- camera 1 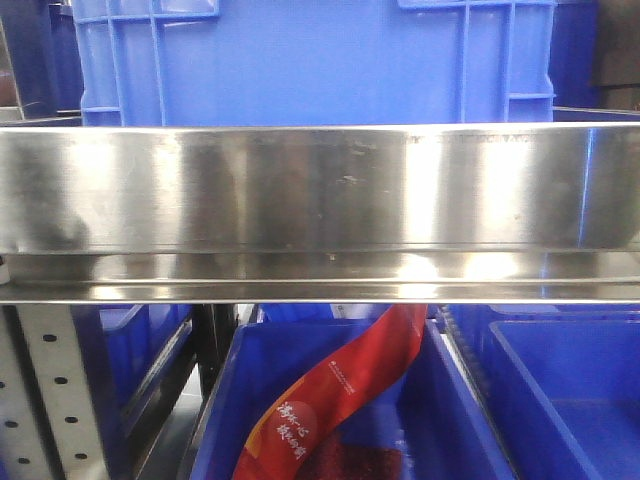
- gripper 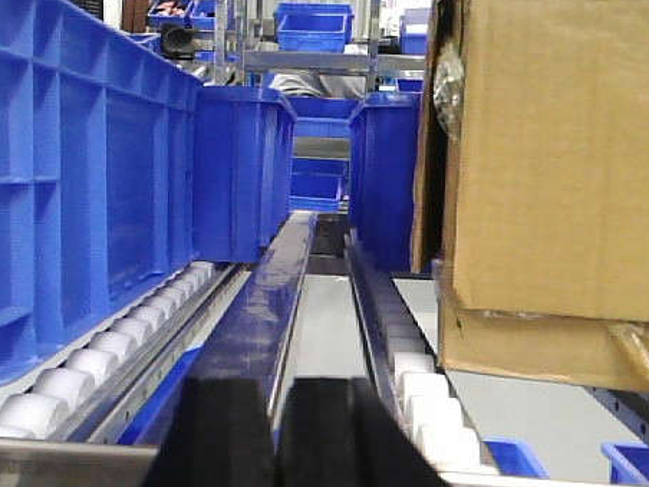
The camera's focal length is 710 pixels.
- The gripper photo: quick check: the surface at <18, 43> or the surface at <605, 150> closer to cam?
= surface at <18, 43>
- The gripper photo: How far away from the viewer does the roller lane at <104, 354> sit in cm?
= 38.6
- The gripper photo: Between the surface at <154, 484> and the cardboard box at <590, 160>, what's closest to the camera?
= surface at <154, 484>
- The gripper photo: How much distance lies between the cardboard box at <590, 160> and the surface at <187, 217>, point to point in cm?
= 38.7
